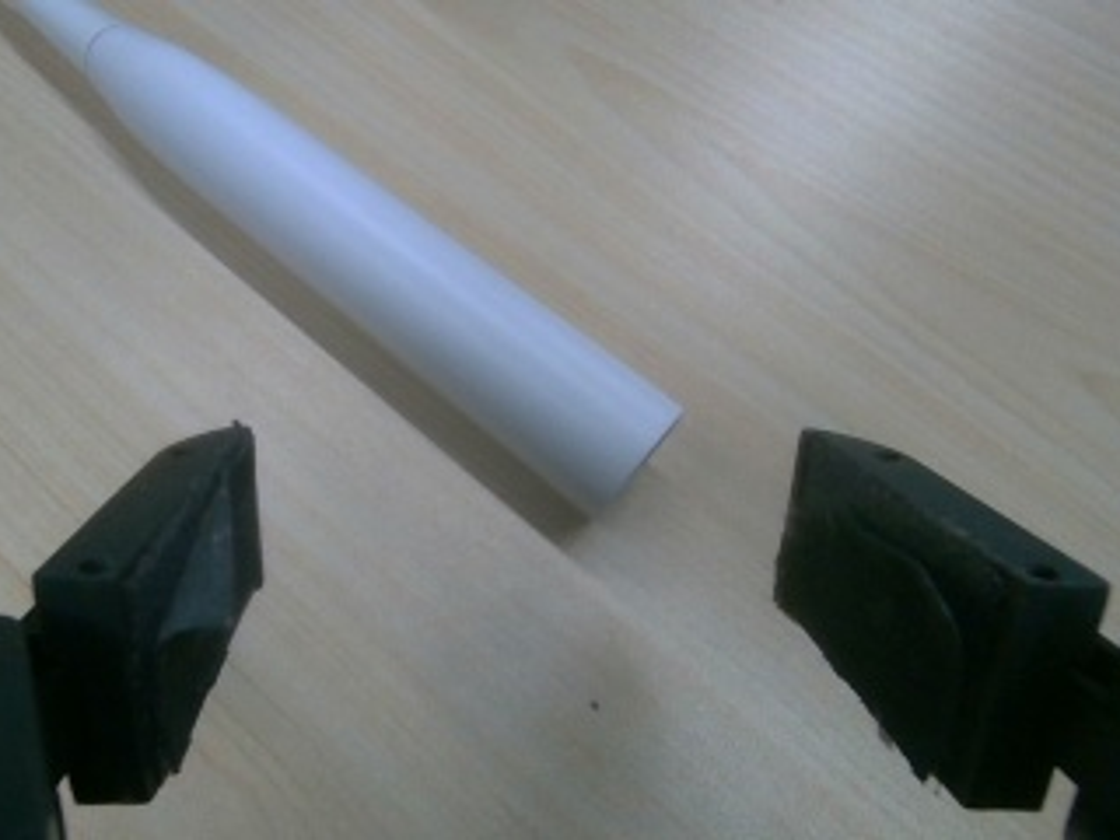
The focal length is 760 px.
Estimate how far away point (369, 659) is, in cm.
13.4
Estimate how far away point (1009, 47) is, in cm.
23.0
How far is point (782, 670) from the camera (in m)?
0.141
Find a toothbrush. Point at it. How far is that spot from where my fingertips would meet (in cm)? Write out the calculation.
Where the fingertips would meet: at (510, 463), depth ≈ 11.2 cm
Toothbrush: at (376, 264), depth ≈ 14.9 cm
Forward = object depth − fingertip depth = 14.9 − 11.2 = 3.7 cm
Right of the fingertips ≈ -2.3 cm
Down from the fingertips ≈ -3.7 cm
Distance = √(forward² + right² + down²) = √(3.7² + (-2.3)² + (-3.7)²) = 5.7 cm
